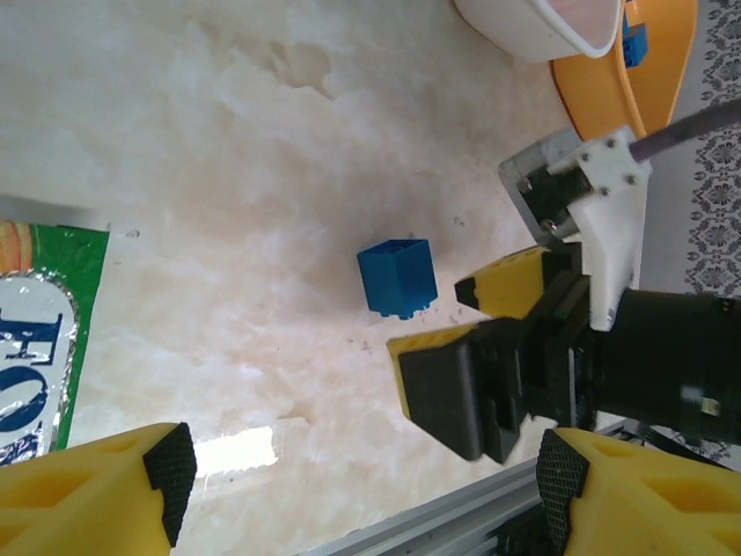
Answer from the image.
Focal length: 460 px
- What move in the plane perpendicular to the gripper's axis makes the tool tip face the orange container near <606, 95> head-on in centimetres? Use signs: + is right and down.
= (+21.7, -4.4)
- how far from the blue lego near <397, 272> are the gripper tips right now
Report lengths in centimetres.
= 17.3
- The orange container: still ahead of the fingertips after they advance 67 cm in the direction they face?
= No
